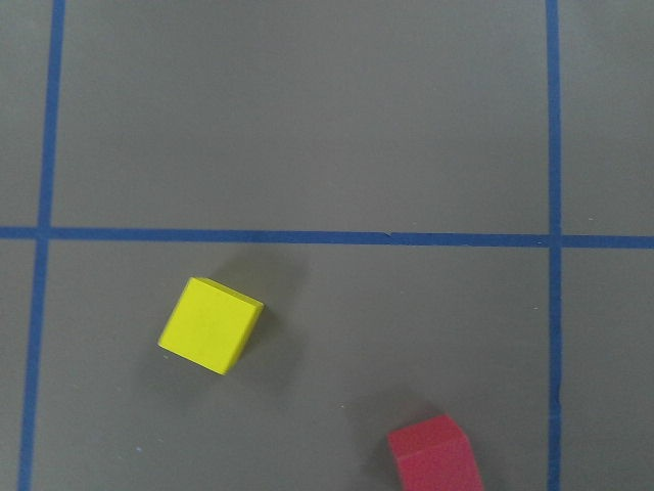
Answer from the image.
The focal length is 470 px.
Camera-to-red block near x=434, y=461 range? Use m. approximately 0.322 metres
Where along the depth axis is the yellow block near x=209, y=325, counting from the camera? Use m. approximately 0.317 metres
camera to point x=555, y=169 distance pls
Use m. approximately 0.380 metres
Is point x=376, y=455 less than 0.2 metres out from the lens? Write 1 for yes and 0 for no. 0
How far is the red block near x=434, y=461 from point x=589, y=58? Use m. approximately 0.338 metres
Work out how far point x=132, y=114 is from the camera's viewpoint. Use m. approximately 0.375 metres
